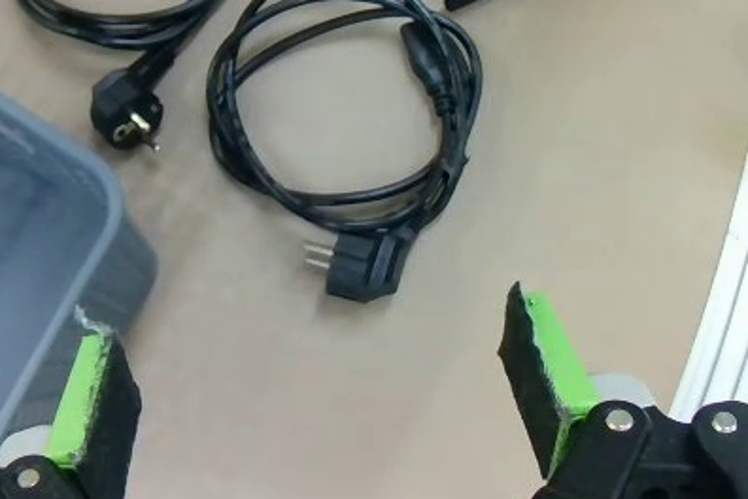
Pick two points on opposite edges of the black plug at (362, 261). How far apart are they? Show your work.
Real size ≈ 3.4 cm
Edges: (360, 235), (366, 301)
Size in pixels = √((366 − 360)² + (301 − 235)²) = 66 px
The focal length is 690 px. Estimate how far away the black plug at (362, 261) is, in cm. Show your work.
Distance = focal length × real size ÷ size in pixels = 690 × 3.4 ÷ 66 = 35.5 cm
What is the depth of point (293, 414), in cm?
34.5
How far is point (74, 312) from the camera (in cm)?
23.9
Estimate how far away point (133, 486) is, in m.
0.329
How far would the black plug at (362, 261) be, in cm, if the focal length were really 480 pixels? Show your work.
Distance = focal length × real size ÷ size in pixels = 480 × 3.4 ÷ 66 = 24.7 cm
